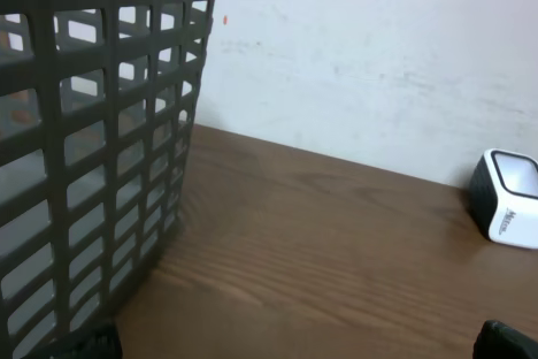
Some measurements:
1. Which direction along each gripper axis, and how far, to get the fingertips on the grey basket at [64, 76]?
Go 8.1 centimetres to the left, 5.6 centimetres up and 6.7 centimetres forward.
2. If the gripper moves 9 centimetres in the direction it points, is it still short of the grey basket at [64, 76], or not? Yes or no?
No
